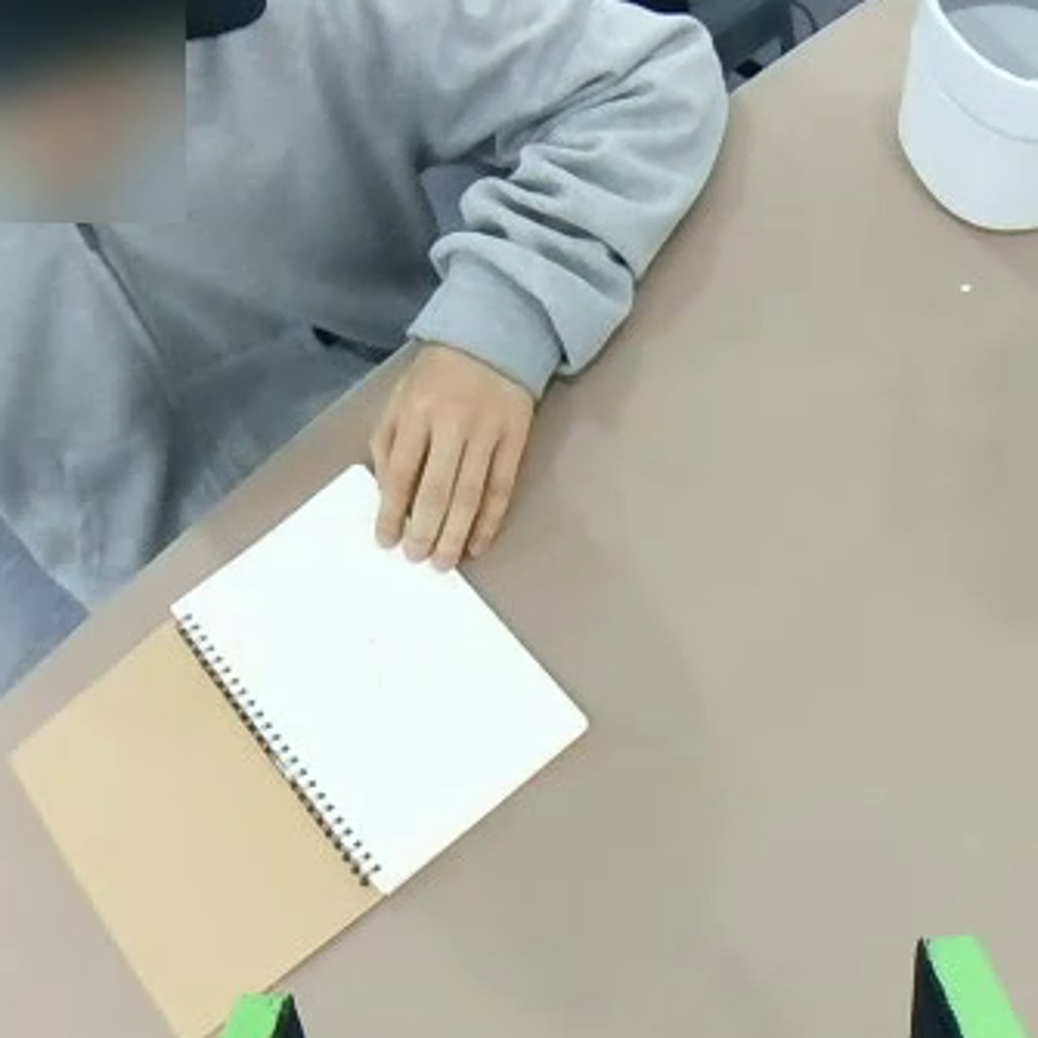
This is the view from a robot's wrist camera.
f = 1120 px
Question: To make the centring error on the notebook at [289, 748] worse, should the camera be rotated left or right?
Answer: right

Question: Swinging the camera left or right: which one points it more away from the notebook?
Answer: right

